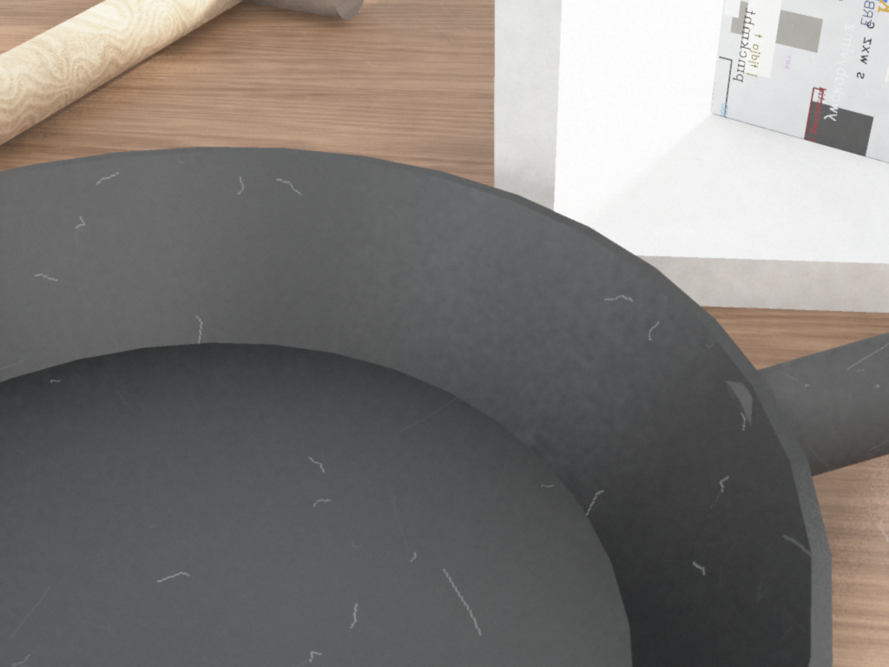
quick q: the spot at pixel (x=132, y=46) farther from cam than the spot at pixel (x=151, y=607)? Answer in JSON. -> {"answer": true}
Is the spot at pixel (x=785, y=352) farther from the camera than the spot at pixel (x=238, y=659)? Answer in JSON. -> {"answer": true}
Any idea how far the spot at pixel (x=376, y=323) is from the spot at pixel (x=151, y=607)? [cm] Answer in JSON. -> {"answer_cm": 9.1}
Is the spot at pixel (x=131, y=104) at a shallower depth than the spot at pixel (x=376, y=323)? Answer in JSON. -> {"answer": false}
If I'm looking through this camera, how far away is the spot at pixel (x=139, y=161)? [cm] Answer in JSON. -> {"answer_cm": 29.1}
